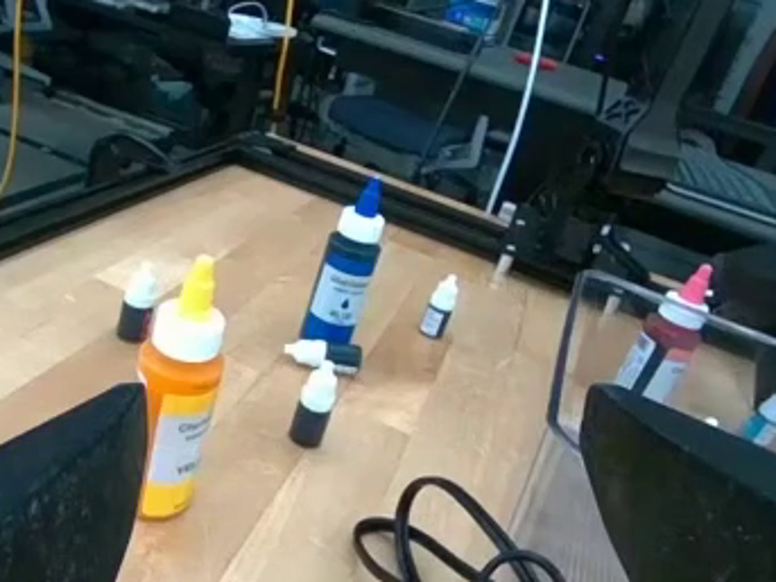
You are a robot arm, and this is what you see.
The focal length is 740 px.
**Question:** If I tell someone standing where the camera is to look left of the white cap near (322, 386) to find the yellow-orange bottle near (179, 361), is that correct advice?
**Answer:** Yes

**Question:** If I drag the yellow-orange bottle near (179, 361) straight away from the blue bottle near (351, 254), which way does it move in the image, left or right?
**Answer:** Left

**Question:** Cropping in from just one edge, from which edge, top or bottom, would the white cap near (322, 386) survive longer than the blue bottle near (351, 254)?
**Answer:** Top

